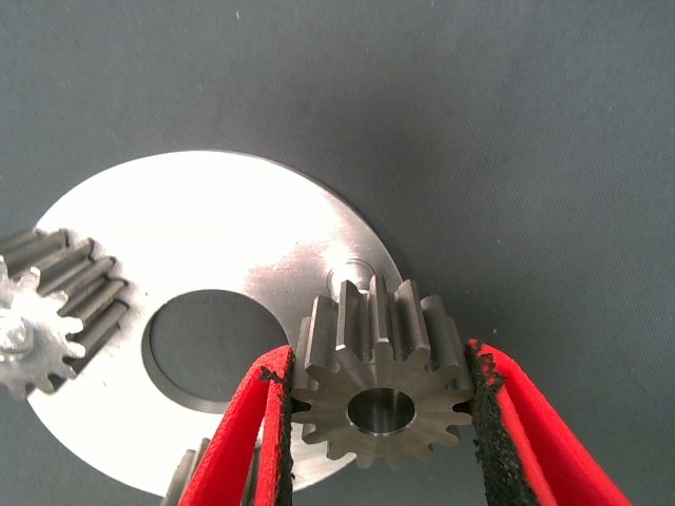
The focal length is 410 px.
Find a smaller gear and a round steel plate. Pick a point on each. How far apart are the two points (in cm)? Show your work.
Smaller gear: at (61, 310), depth ≈ 10.7 cm
Round steel plate: at (191, 220), depth ≈ 12.6 cm
Difference in the image plane ≈ 3.7 cm
Depth difference = 12.6 - 10.7 = 1.9 cm
Distance = √(difference in the image plane² + depth difference²) = √(3.7² + 1.9²) = 4.2 cm
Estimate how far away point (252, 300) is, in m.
0.141
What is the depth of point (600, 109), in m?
0.135
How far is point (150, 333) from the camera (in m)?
0.143
